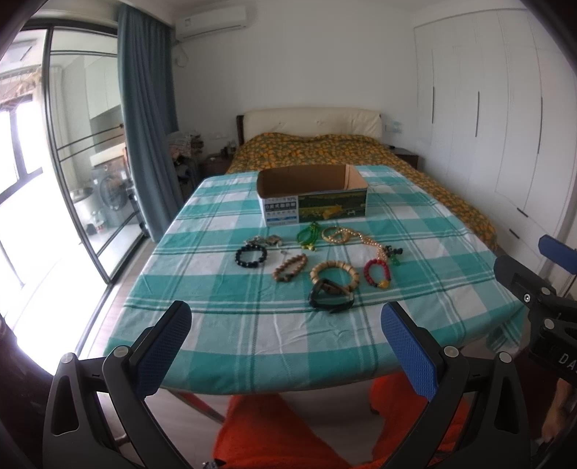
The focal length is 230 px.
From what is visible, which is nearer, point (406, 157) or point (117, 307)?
point (117, 307)

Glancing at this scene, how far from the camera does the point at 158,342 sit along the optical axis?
0.243 feet

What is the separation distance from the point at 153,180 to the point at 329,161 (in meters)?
1.620

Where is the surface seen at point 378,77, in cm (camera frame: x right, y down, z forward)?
(114.8, -199.1, 219.6)

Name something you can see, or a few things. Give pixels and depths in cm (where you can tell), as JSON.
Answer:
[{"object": "black bead bracelet", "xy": [250, 255]}, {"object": "open cardboard box", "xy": [313, 195], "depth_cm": 54.4}, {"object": "tan wooden bracelet", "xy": [334, 274]}, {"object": "gold necklace", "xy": [342, 234]}, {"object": "black wristband", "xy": [331, 300], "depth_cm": 37.0}, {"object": "glass sliding door", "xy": [68, 179]}]

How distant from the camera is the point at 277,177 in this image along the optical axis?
0.710 metres

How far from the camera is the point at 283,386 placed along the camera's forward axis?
0.833 feet

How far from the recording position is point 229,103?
2336mm

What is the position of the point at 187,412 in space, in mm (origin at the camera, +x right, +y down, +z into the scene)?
(-462, 817, 718)

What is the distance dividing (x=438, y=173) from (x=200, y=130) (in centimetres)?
303.5

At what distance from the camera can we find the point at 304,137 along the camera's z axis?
239.6cm

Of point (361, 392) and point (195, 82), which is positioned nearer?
point (361, 392)

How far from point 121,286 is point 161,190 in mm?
920

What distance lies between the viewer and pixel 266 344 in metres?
0.302

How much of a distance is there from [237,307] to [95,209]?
294.1 cm

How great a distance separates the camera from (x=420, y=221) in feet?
1.852

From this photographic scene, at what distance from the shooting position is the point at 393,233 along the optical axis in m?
0.523

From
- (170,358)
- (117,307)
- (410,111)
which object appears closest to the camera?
(170,358)
